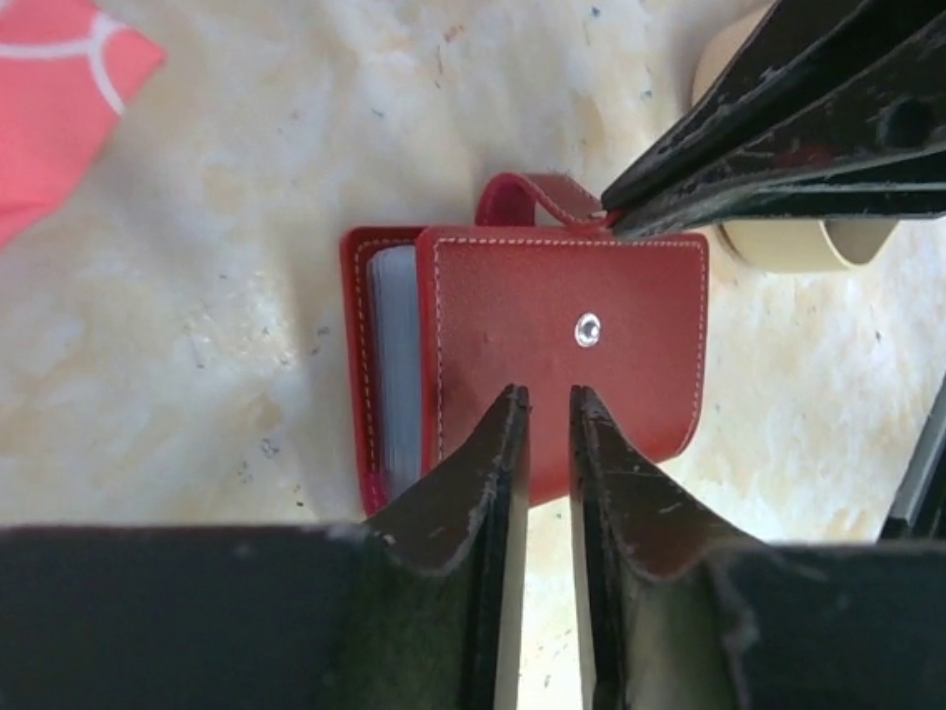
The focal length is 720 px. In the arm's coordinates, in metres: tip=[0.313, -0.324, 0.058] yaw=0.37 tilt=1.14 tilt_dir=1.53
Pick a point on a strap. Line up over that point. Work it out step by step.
Strap: at (518, 192)
Spot straight below the gripper: (423, 400)
Offset right in the image ~ 0.019 m
Offset up in the image ~ 0.056 m
Image right, in the arm's axes = (cos(yaw), sin(yaw)) = (cos(0.37), sin(0.37)) = (0.932, 0.362)
Image up, in the arm's axes = (-sin(yaw), cos(yaw)) = (-0.362, 0.932)
Move = offset right * image right + offset up * image up = 0.019 * (0.932, 0.362) + 0.056 * (-0.362, 0.932) = (-0.003, 0.059) m
Goal = tip + move = (0.313, -0.324) + (-0.003, 0.059) = (0.310, -0.265) m
Length of the move = sqrt((-0.003)**2 + 0.059**2) = 0.059 m
Lined up already (within 0.02 m)? 0.059 >= 0.02, so no
